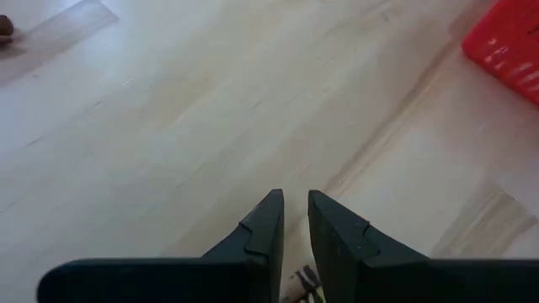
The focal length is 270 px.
Seen from the hand camera, aiming at the red basket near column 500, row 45 calls for a shift up.
To line the gripper up with the red basket, it needs to move 10.9 centimeters to the right.
